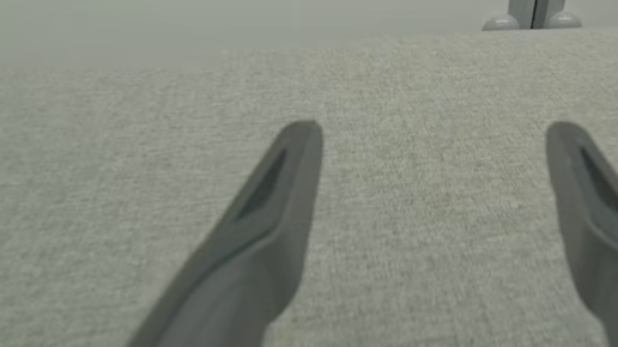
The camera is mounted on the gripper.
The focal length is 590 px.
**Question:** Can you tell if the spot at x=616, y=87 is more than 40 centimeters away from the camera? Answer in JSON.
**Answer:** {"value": false}

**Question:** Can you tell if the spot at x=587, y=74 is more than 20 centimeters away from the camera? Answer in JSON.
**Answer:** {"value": true}

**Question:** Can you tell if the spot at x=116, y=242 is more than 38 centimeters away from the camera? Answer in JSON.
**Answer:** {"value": false}

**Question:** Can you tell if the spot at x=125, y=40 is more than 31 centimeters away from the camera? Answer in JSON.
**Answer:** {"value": true}

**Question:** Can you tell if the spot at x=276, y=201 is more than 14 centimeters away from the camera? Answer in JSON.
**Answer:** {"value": false}

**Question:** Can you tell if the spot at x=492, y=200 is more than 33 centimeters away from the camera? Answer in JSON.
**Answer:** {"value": false}

